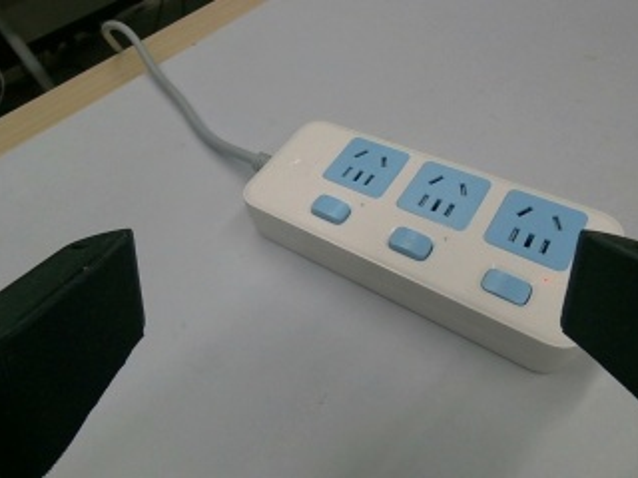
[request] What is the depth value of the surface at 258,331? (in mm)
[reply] It's roughly 209 mm from the lens.
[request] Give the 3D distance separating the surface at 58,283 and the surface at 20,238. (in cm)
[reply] Approximately 25.1 cm.
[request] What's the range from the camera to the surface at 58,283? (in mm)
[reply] The surface at 58,283 sits about 69 mm away.
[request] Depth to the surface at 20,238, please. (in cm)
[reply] Roughly 27.2 cm.
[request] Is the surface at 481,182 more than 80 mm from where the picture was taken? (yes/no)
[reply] Yes.
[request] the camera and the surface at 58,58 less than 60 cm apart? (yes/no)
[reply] No.
